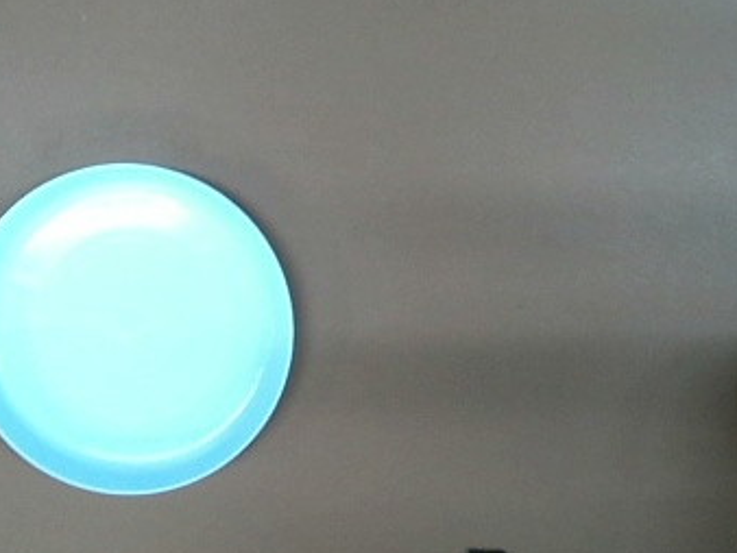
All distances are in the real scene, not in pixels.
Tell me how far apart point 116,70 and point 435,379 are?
25.1 centimetres

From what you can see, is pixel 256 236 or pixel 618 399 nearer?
pixel 256 236

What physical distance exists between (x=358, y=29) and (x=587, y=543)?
32.4 centimetres

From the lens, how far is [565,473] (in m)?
0.505

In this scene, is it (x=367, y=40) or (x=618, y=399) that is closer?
(x=367, y=40)

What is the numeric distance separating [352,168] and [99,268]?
5.99 inches

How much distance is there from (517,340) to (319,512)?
152 millimetres

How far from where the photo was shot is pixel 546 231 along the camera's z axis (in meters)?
0.491

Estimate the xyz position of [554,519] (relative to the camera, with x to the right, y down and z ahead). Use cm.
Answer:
(10.7, 14.1, 50.6)

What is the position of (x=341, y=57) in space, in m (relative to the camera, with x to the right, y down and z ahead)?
(-0.016, -0.122, 0.471)

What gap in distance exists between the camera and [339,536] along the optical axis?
494 mm

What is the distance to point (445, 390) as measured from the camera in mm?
493

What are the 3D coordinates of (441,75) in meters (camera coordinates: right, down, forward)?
(0.039, -0.112, 0.477)

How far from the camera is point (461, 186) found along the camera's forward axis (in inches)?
19.04

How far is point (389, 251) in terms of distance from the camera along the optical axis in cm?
48.3

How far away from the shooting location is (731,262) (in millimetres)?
503

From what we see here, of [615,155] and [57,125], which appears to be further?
[615,155]

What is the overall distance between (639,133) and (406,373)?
18.7cm

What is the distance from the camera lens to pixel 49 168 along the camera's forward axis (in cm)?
45.9

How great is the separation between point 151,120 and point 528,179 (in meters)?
0.214

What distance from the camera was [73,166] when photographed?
1.511 feet
